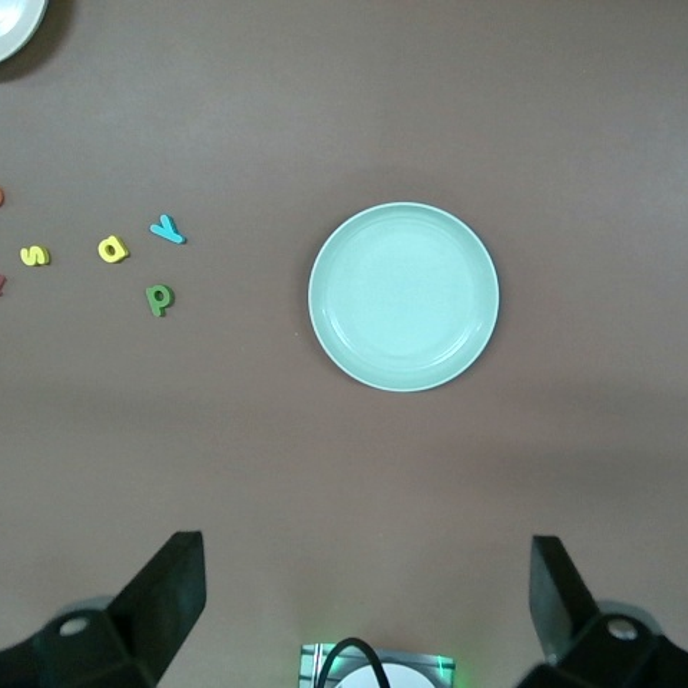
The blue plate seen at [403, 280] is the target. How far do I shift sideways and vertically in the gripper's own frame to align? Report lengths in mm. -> right 9, then up 80
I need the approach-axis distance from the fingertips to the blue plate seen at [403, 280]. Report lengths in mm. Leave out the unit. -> 442
